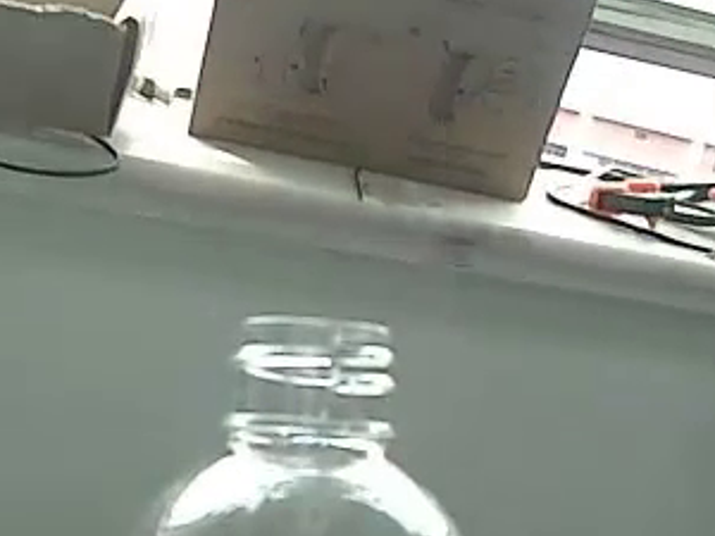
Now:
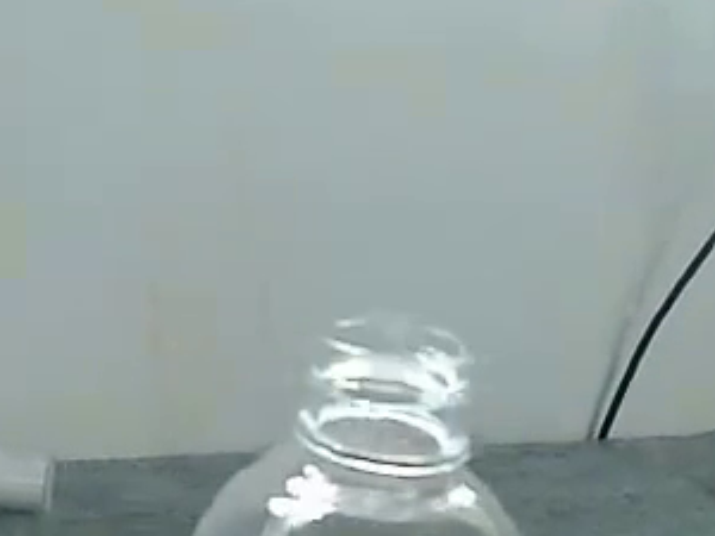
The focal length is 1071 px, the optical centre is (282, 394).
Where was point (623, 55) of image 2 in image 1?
[701, 447]
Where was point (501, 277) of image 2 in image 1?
out of view
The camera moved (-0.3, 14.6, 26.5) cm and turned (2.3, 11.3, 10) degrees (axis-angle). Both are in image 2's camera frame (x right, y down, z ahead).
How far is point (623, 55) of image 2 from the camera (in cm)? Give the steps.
Same point in image 1: (701, 447)
Lens distortion: small
Corrected for the turn = (701, 447) rotated by (-2.3, -11.3, -10) degrees = (480, 434)
Shift in y = 434 - 55 = 379 px
Pixels from centre = 434 - 394 = 40 px
Depth = (focal length * move down - pixels from centre * move ahead) / shift = (1071 * 14.6 - 40 * 26.5) / 379 = (15636.6 - 1060) / 379 = 14576.6 / 379 = 38.5 cm
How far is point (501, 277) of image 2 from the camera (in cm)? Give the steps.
Same point in image 1: out of view, so can't triangulate
Estimated depth: about 40.0 cm
